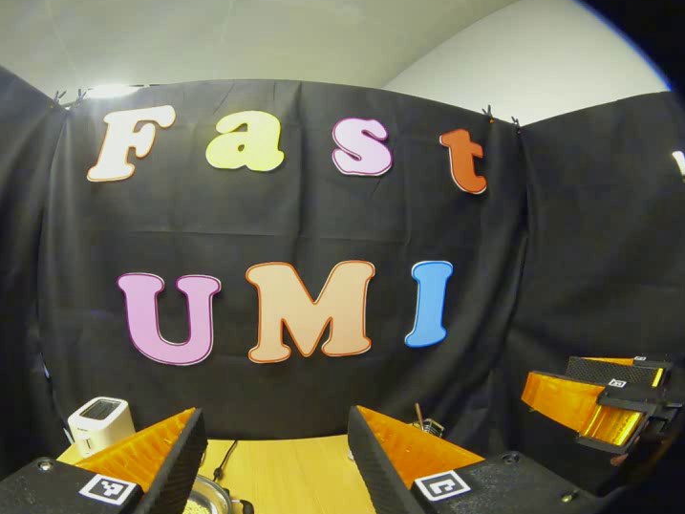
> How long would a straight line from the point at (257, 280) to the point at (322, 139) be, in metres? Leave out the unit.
0.483
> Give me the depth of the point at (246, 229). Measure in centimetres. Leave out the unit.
75.4
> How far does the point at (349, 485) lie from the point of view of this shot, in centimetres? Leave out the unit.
55.4
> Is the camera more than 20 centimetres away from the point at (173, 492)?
No.
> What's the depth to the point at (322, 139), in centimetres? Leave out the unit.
81.7
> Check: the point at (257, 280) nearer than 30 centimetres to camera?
No.
